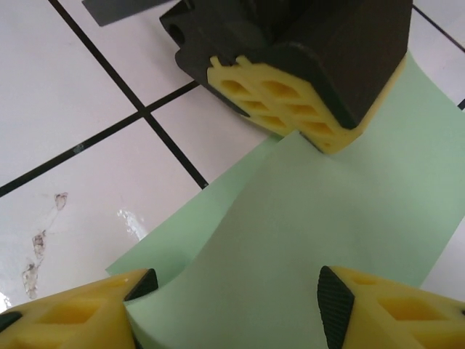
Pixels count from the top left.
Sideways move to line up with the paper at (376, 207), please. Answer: 6.5 cm to the right
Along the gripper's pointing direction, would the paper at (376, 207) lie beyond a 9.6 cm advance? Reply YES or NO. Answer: NO
